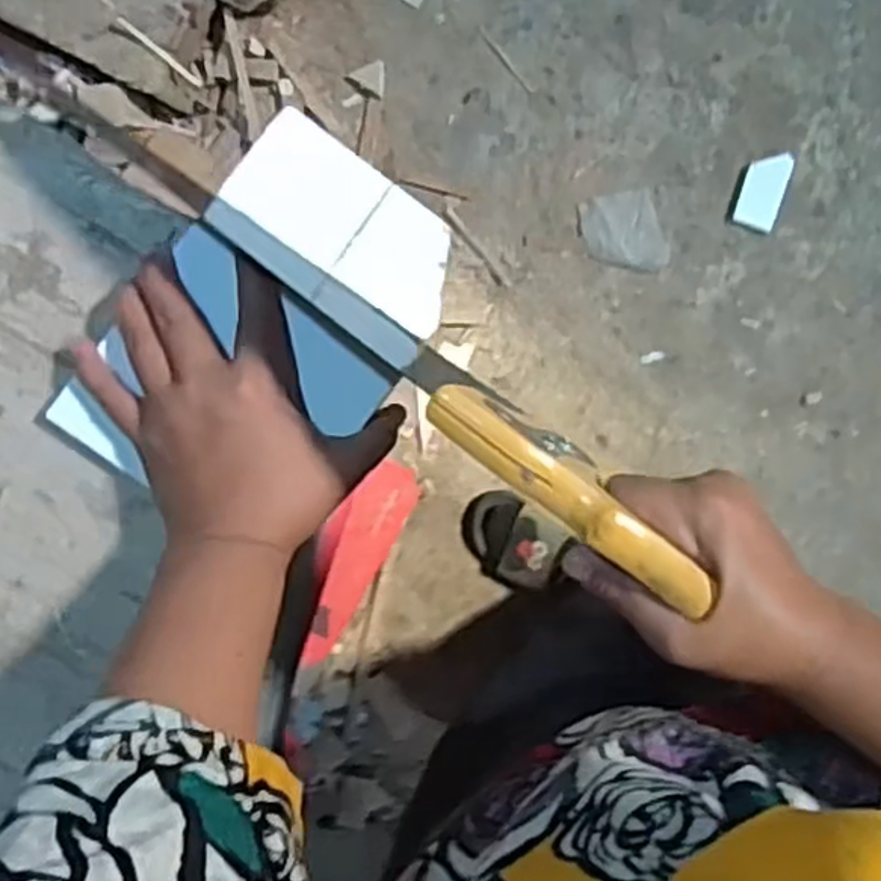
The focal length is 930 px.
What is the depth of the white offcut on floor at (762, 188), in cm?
119.3
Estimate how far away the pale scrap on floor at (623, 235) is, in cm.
120.6
